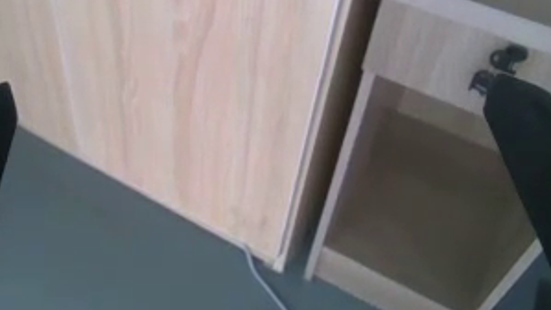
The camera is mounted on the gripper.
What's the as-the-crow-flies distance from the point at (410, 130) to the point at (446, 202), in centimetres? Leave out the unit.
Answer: 16
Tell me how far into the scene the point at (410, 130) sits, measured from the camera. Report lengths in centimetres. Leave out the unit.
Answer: 121
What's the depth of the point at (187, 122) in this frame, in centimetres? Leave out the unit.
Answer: 92
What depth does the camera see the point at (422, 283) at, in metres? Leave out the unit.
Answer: 1.03
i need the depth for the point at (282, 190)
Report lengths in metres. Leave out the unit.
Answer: 0.92
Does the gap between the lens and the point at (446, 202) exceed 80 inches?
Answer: No.
